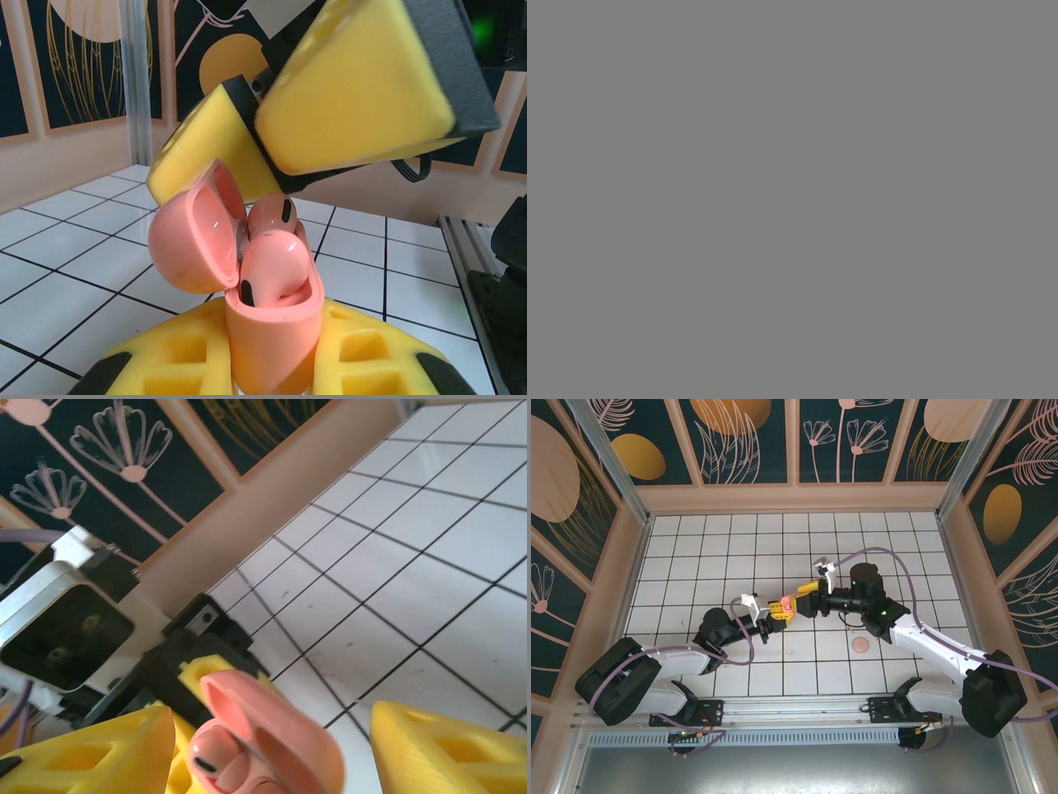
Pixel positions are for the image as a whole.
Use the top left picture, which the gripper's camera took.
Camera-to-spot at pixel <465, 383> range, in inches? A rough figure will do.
approx. 2 in
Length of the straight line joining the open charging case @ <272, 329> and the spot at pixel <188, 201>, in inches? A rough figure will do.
approx. 1 in
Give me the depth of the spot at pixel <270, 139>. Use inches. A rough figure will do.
approx. 3 in
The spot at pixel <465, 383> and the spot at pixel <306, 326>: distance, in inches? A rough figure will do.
approx. 1 in
